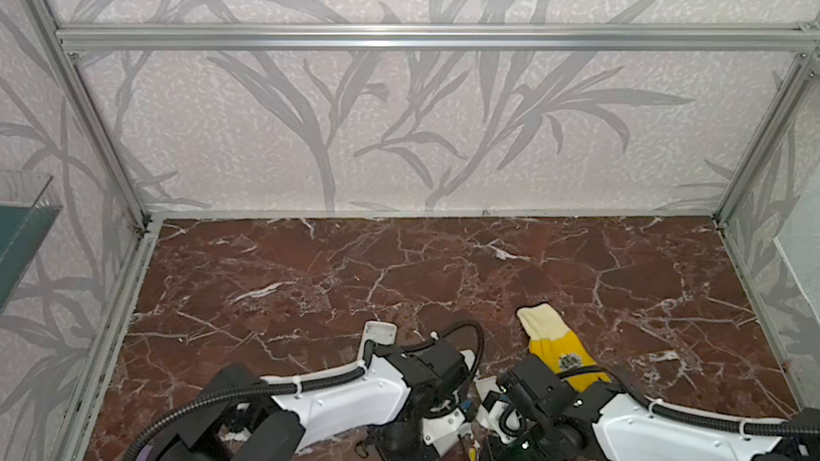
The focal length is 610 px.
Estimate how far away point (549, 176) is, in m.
1.231
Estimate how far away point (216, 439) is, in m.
0.527
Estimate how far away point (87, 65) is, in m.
1.023
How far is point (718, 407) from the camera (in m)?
0.985
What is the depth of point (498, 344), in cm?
106.1
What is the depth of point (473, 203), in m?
1.279
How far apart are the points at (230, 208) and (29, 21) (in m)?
0.479
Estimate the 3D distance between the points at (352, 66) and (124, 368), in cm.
63.5
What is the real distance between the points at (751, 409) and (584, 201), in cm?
50.4
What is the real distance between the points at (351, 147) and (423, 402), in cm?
63.2
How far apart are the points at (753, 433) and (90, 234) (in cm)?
107.9
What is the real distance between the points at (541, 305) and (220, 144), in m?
0.666
